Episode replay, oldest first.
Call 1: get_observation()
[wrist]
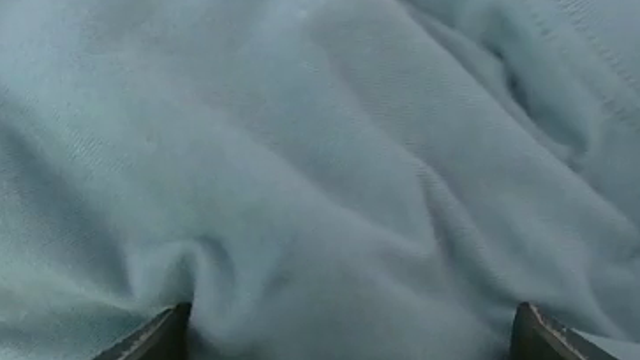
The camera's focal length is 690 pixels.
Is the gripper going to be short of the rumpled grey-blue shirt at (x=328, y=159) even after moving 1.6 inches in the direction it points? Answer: no
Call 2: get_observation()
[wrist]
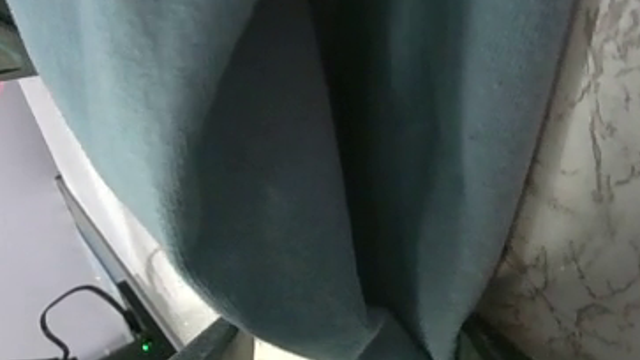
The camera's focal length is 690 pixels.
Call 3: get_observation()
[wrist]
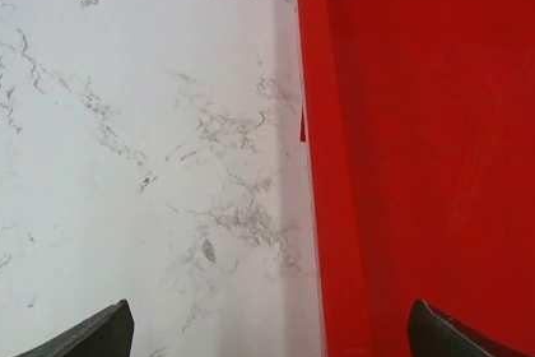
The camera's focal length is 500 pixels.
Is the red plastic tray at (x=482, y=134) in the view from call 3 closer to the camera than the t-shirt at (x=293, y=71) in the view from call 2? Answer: no
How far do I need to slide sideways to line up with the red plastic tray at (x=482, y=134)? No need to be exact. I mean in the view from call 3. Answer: 5 inches right
